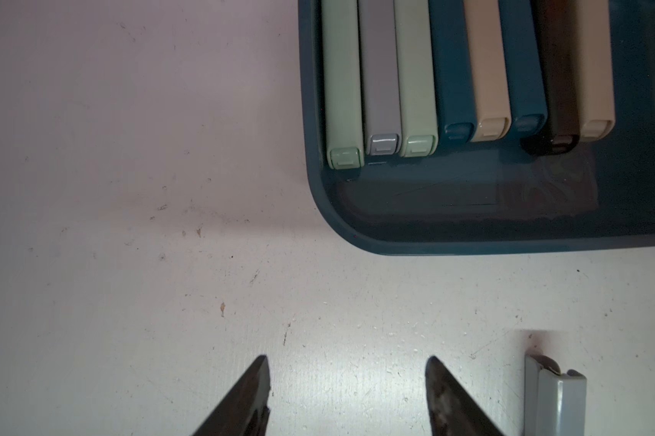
<question>Whether the beige case at (490, 91) is to the gripper's right.
[1] No
[2] Yes</question>
<answer>2</answer>
<question>What forward advance puts the fingertips level with the beige case at (490, 91)?
[1] 4.0 centimeters
[2] 6.4 centimeters
[3] 16.1 centimeters
[4] 10.1 centimeters</question>
<answer>3</answer>
<question>Robot, how far up or down in your own frame do you need to shift to line up with the beige case at (490, 91)?
[1] up by 8.5 centimeters
[2] down by 8.5 centimeters</question>
<answer>1</answer>
